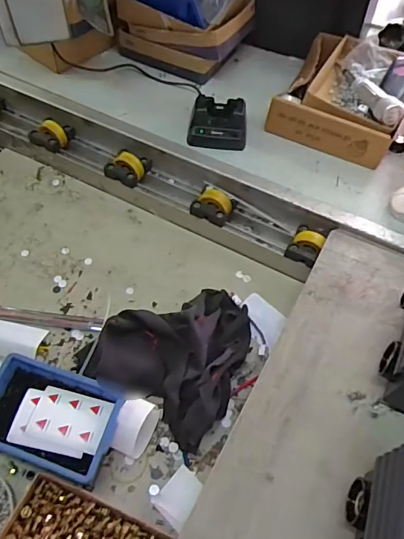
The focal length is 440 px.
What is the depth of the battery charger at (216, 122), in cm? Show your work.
Opposite edges: (189, 122), (246, 122)
Physical size ~ 8.3 cm
Size in pixels = 246 - 189 = 57 px
Distance from the camera = focal length * physical size / size in pixels = 440 * 8.3 / 57 = 64.1 cm
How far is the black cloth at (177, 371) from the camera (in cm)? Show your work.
Opposite edges: (226, 291), (144, 395)
Physical size ~ 16.1 cm
Size in pixels = sqrt((226 - 144)**2 + (395 - 291)**2) = 132 px
Distance from the camera = focal length * physical size / size in pixels = 440 * 16.1 / 132 = 53.7 cm
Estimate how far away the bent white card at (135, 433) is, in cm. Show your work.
Opposite edges: (146, 400), (122, 453)
Physical size ~ 6.4 cm
Size in pixels = sqrt((146 - 122)**2 + (453 - 400)**2) = 58 px
Distance from the camera = focal length * physical size / size in pixels = 440 * 6.4 / 58 = 48.6 cm
